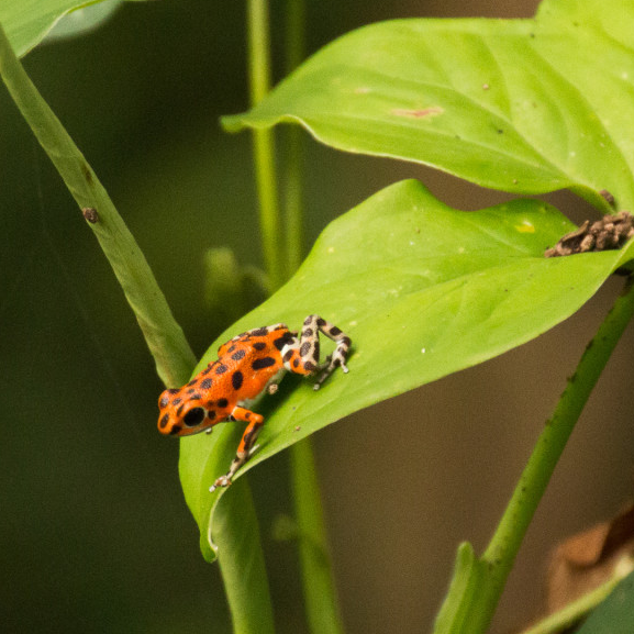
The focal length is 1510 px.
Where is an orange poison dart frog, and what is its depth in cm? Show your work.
Position in the image: (249, 381)
Edge pixels: (162, 433), (338, 327)
Apparent span = sqrt((338 - 162)^2 + (433 - 327)^2) = 205 px
True span: about 2.3 cm
Distance = focal length * true span / apparent span = 1510 * 2.3 / 205 = 16.9 cm
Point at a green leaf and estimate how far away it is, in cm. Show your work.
Position in the image: (403, 310)
Edge pixels: (180, 447), (565, 219)
Apparent span = sqrt((565 - 180)^2 + (447 - 219)^2) = 447 px
True span: about 4.5 cm
Distance = focal length * true span / apparent span = 1510 * 4.5 / 447 = 15.2 cm
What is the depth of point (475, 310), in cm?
14.2
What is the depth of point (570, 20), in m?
0.18
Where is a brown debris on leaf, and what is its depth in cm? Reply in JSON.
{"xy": [597, 235], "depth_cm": 15.2}
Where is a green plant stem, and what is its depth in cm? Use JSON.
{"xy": [488, 579], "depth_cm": 17.0}
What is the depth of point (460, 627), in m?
0.17
